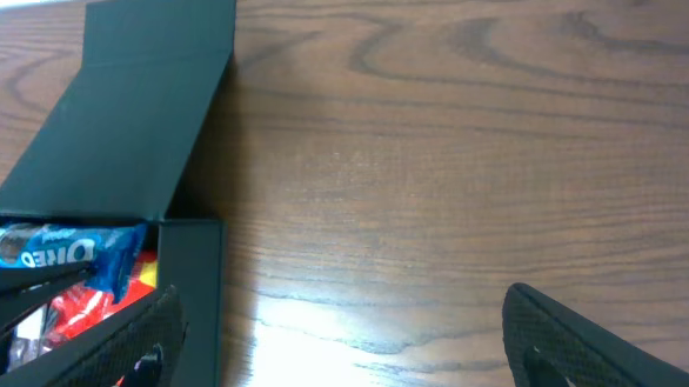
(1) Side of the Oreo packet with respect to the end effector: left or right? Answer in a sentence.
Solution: I'd say left.
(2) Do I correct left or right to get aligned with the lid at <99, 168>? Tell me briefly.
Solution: The lid at <99, 168>? left.
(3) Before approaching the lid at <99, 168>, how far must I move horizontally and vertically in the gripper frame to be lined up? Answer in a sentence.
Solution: Move the gripper 21.0 cm to the left and 6.2 cm down.
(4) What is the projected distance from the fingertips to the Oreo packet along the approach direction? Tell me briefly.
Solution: About 17.3 cm.
